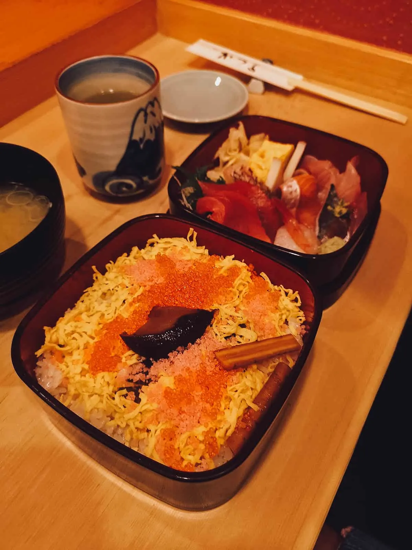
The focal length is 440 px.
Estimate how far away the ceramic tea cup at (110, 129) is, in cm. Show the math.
Edge pixels: (110, 55), (110, 201)
True size ≈ 11.3 cm
Size in pixels = 201 − 55 = 146 px
Distance = focal length × true size ÷ size in pixels = 440 × 11.3 ÷ 146 = 34.1 cm
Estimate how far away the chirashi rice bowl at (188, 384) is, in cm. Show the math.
Edge pixels: (234, 257), (116, 440)
True size ≈ 12.3 cm
Size in pixels = √((234 − 116)² + (440 − 257)²) = 218 px
Distance = focal length × true size ÷ size in pixels = 440 × 12.3 ÷ 218 = 24.8 cm
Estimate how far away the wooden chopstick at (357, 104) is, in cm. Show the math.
Edge pixels: (295, 82), (407, 121)
True size ≈ 13.0 cm
Size in pixels = √((407 − 295)² + (121 − 82)²) = 119 px
Distance = focal length × true size ÷ size in pixels = 440 × 13.0 ÷ 119 = 48.1 cm
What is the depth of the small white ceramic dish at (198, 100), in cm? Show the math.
Edge pixels: (160, 97), (248, 97)
True size ≈ 9.8 cm
Size in pixels = 248 − 160 = 88 px
Distance = focal length × true size ÷ size in pixels = 440 × 9.8 ÷ 88 = 49.0 cm
